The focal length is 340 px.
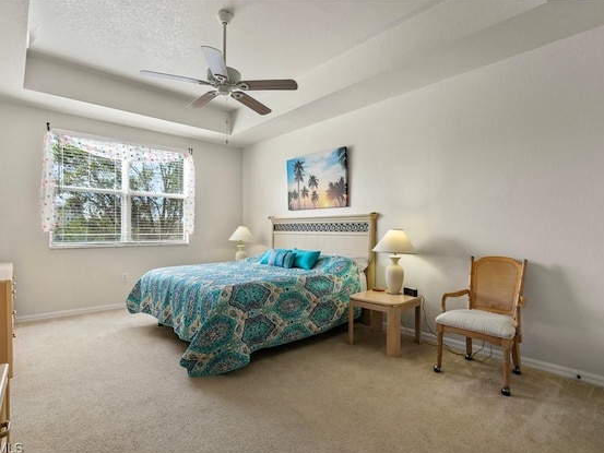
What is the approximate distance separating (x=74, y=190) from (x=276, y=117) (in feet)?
8.89

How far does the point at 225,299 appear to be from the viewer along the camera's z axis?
2.64 metres

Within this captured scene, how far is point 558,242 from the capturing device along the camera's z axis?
2.66 m

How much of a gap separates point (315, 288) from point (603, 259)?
223 cm

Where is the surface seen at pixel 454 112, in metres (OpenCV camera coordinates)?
(1.46, -1.09, 3.28)

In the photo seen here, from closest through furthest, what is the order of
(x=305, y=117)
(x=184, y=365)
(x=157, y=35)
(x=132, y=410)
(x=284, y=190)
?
(x=132, y=410) → (x=184, y=365) → (x=157, y=35) → (x=305, y=117) → (x=284, y=190)

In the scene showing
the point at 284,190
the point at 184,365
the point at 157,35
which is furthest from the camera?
the point at 284,190

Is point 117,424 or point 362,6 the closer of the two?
point 117,424

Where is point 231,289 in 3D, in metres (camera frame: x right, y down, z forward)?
(-0.57, 0.51, 2.70)

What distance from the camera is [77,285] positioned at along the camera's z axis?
425 cm

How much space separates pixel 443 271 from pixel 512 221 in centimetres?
76

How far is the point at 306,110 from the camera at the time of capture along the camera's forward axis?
4100 millimetres

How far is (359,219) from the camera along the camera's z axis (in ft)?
13.3

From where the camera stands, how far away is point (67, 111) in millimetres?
4131

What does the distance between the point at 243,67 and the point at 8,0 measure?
1.95m

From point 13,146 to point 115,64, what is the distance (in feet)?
5.09

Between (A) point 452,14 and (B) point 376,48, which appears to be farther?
(B) point 376,48

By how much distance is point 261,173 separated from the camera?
556 centimetres

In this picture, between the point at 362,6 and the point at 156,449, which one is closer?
the point at 156,449

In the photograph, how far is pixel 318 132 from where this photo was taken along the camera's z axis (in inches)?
181

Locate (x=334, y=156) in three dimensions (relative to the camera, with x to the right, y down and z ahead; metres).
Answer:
(0.41, -0.89, 4.33)

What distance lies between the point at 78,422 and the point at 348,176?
3.43 m

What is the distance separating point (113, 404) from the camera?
2.10m
